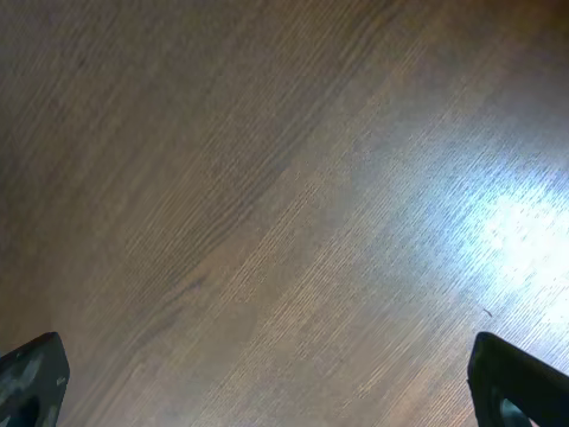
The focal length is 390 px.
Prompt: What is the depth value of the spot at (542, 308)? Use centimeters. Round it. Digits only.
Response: 36

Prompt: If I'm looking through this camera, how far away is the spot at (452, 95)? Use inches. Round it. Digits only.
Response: 13

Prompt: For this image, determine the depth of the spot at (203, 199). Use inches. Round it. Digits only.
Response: 13

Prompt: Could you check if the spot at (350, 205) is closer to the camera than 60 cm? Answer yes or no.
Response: Yes.

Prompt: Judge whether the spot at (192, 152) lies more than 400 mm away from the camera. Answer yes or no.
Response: No.

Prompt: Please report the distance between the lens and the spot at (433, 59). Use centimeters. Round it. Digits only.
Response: 32

